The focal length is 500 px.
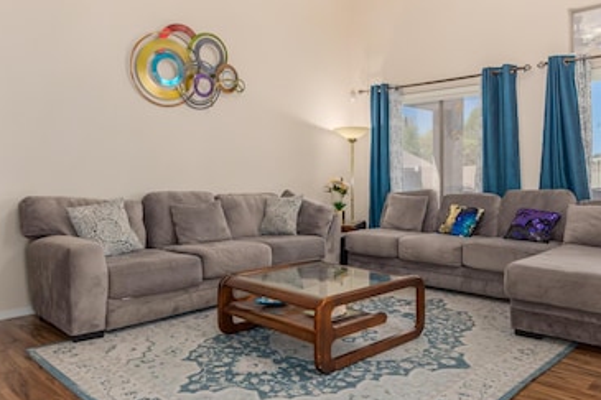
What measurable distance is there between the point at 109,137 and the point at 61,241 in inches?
48.1

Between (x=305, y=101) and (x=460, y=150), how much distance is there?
1.93m

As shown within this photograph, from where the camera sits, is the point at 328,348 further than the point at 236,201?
No

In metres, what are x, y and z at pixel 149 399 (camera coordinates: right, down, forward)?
(-0.70, 0.92, 2.49)

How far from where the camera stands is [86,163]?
4329 mm

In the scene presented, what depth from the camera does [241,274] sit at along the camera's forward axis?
3.35 meters

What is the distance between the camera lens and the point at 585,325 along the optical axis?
9.48 feet

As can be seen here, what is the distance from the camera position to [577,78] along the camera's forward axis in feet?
14.5

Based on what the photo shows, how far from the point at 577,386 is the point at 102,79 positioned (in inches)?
161

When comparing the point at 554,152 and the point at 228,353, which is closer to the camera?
the point at 228,353

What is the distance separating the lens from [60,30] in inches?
162

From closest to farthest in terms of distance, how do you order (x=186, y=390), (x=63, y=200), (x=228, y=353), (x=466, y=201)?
(x=186, y=390), (x=228, y=353), (x=63, y=200), (x=466, y=201)

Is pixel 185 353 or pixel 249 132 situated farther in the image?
pixel 249 132

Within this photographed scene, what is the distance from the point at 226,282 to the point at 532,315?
6.35 feet

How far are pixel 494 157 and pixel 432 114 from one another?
117 centimetres

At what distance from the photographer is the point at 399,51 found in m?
6.00

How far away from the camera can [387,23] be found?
20.0ft

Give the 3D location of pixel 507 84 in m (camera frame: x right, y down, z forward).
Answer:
(2.10, -1.17, 4.85)

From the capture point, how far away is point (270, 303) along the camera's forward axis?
11.0ft

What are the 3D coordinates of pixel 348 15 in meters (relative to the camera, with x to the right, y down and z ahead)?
(0.65, -2.46, 6.51)

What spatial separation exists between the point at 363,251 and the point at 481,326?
1741 mm

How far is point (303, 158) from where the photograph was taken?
6.03 metres

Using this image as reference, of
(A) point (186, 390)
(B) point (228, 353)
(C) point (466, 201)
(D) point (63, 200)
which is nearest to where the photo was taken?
(A) point (186, 390)
